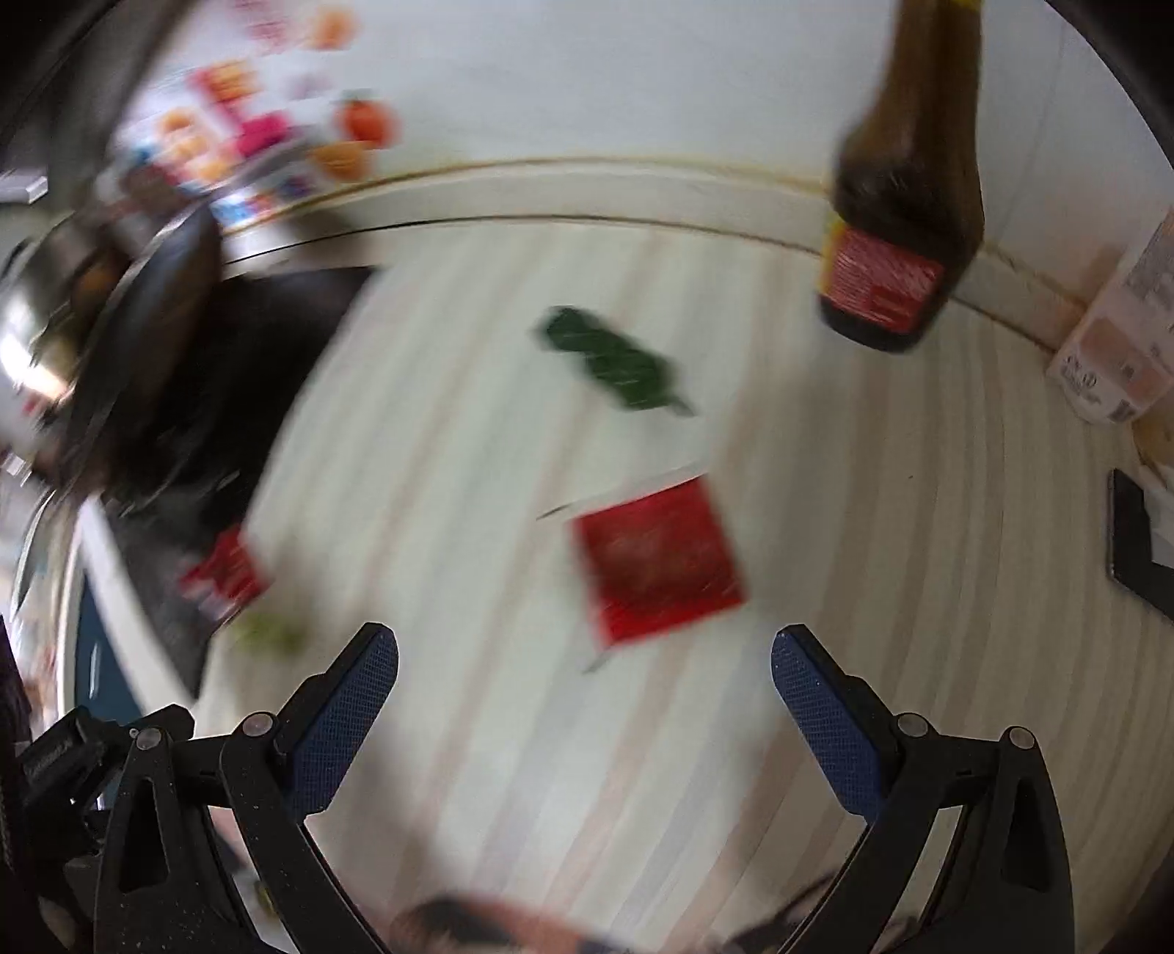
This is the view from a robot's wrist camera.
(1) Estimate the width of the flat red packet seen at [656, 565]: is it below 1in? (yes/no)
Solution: no
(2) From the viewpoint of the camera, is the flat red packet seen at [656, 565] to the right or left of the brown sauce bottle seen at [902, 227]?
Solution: left
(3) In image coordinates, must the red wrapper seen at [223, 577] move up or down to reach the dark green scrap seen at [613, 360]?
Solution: up
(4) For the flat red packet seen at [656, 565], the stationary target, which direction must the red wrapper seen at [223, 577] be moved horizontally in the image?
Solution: right
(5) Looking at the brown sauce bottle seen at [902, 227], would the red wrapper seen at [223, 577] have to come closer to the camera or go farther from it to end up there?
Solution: closer
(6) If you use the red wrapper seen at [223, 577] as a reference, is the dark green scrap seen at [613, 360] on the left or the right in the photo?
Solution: right
